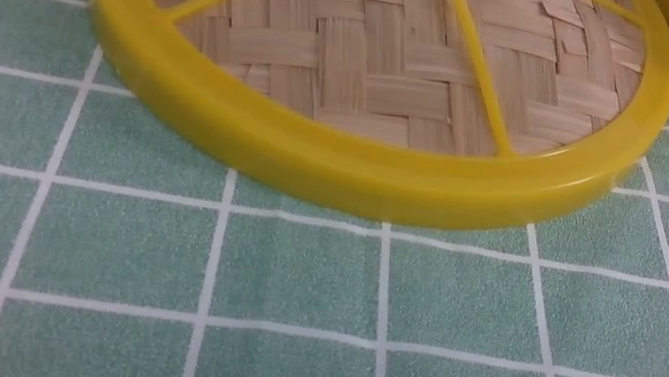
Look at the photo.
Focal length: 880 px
Question: Distance of the spot at (323, 293) from the lens?
A. 24.4 cm
B. 46.8 cm
Answer: A

Question: Find the distance between the spot at (377, 363) and the camera.
A. 15.3 cm
B. 23.1 cm
Answer: B

Question: Depth comparison between the spot at (87, 355) and the spot at (249, 118): which is farther?
A. the spot at (87, 355)
B. the spot at (249, 118)
Answer: B

Question: Please verify whether the lens is less than 20 cm from the spot at (166, 44).
A. No
B. Yes
Answer: A

Question: Report the depth value at the spot at (591, 206).
A. 29.0 cm
B. 104.5 cm
C. 198.3 cm
D. 55.0 cm
Answer: A

Question: Say the depth of the spot at (284, 80).
A. 120.4 cm
B. 12.6 cm
C. 56.8 cm
D. 26.8 cm
Answer: D

